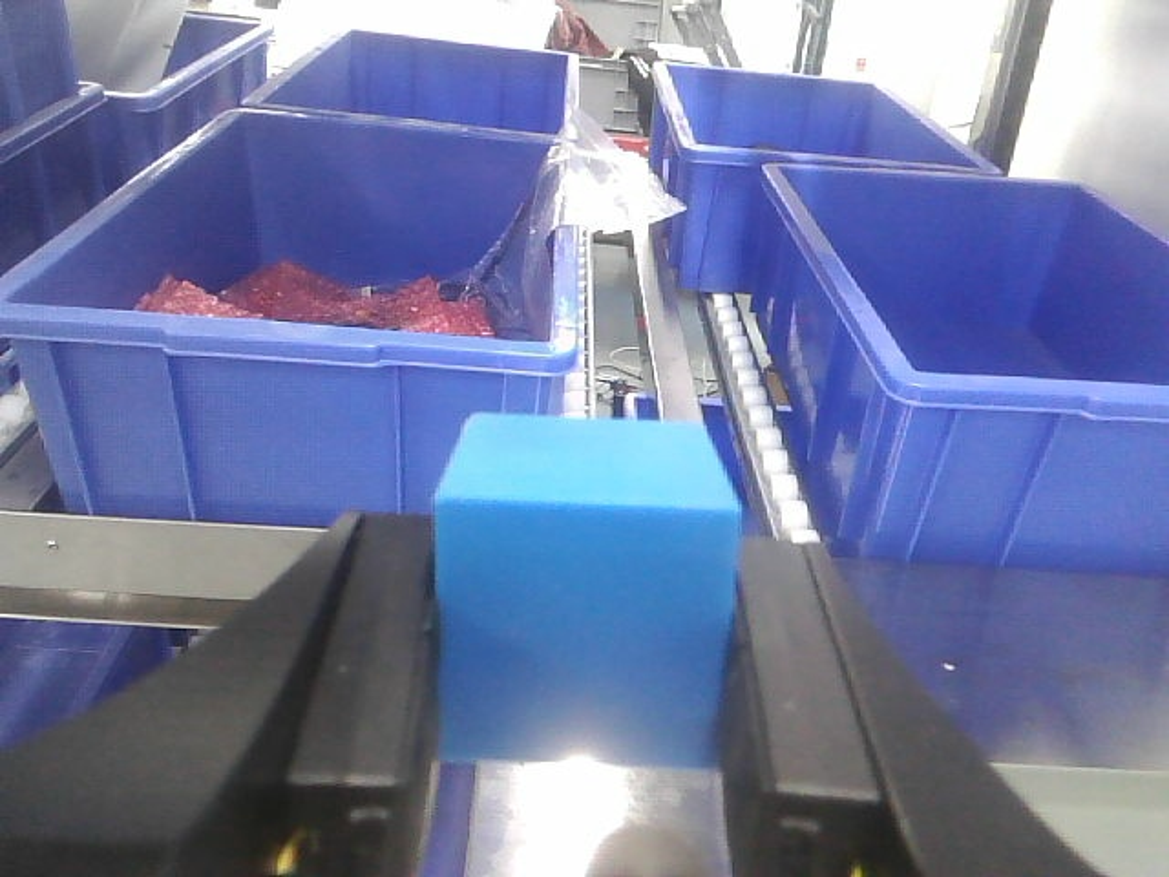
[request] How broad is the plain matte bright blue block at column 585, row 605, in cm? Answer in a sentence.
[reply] The plain matte bright blue block at column 585, row 605 is roughly 3.3 cm across.
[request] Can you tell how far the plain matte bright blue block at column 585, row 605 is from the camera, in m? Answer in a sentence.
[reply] Along the camera's viewing axis, the plain matte bright blue block at column 585, row 605 is 0.101 m out.
